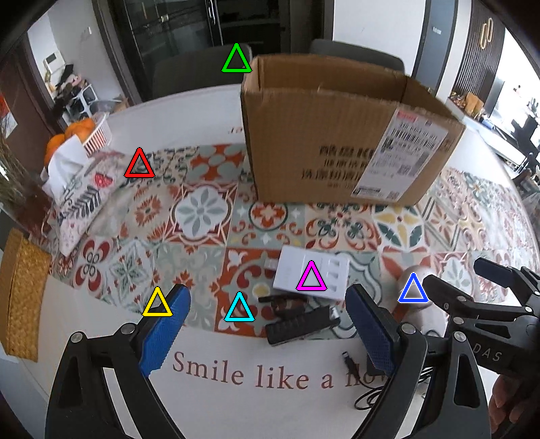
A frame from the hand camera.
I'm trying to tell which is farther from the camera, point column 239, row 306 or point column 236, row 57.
point column 236, row 57
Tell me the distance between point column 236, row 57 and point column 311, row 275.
628 mm
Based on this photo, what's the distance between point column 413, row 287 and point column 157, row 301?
294 mm
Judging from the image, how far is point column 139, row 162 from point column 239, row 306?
338 mm
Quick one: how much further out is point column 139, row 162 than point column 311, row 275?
136 mm
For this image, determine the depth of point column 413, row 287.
178 mm
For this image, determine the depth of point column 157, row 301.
215 mm
